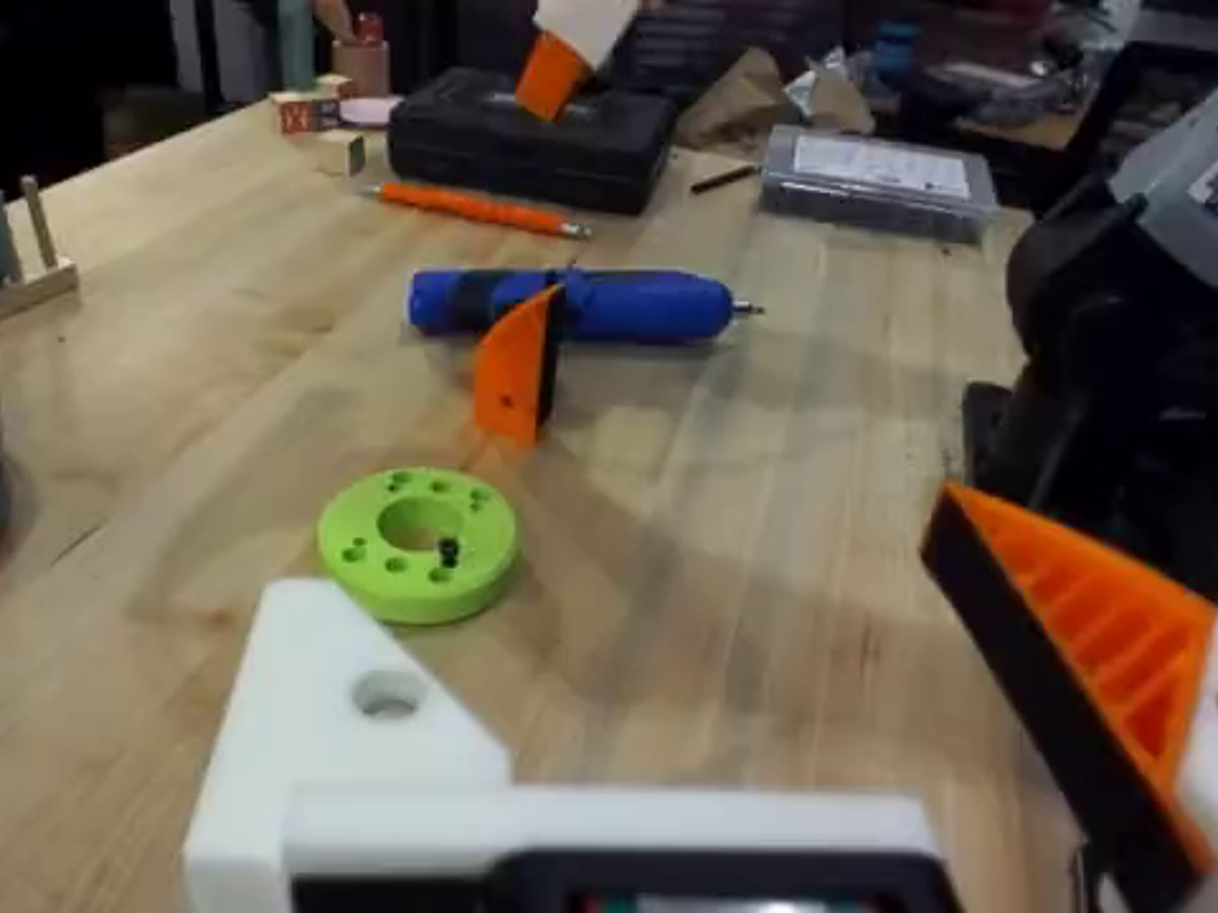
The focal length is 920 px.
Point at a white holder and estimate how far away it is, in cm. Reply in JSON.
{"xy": [16, 295], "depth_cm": 57.4}
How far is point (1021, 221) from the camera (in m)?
0.853
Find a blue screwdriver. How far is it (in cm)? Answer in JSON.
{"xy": [630, 305], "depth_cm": 56.9}
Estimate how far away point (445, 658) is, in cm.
37.2
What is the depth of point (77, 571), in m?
0.397
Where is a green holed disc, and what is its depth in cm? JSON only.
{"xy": [417, 528], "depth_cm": 42.6}
